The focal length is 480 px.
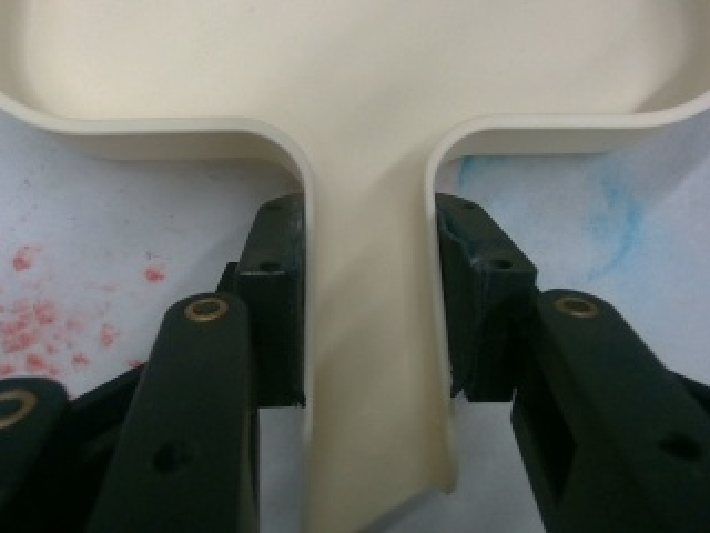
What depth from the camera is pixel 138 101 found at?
0.11 metres

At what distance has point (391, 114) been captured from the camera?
0.369 ft

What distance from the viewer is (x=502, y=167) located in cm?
12.1

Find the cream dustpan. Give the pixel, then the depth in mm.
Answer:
[360, 67], 115 mm

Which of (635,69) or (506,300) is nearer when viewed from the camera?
(506,300)

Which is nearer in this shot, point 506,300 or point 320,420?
point 506,300

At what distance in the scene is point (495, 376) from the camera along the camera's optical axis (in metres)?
0.08

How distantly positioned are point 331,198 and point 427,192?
0.02 meters

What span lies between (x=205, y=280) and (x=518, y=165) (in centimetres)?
8.2

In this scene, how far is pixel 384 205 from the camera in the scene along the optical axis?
0.11 m

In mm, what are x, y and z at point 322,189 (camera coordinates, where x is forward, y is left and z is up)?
(107, 7, 17)

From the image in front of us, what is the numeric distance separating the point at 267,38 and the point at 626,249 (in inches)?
4.01

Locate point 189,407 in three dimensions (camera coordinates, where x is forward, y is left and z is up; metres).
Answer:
(0.052, 0.018, -0.015)

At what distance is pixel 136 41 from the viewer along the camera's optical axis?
0.373ft

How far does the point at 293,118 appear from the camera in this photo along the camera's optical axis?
111 millimetres

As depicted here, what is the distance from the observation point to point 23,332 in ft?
0.36

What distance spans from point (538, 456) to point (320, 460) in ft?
0.15
